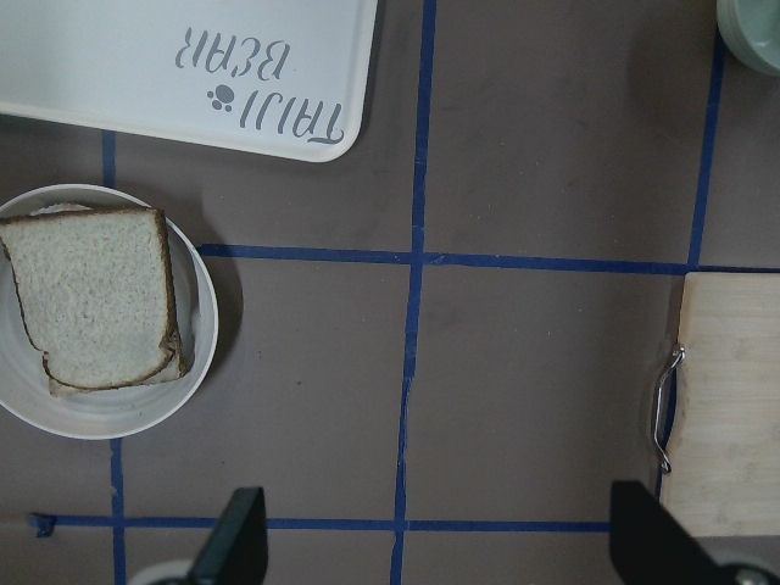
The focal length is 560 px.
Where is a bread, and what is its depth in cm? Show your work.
Position in the image: (93, 279)
Edges: (80, 211), (105, 387)
Apparent span = √((105 - 80)² + (387 - 211)²) = 178 px
Actual span ≈ 14.0 cm
Depth = focal length × actual span / apparent span = 560 × 14.0 / 178 = 44.0 cm
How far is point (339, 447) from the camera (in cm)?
48.9
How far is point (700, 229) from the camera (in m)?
0.478
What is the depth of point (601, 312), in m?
0.484
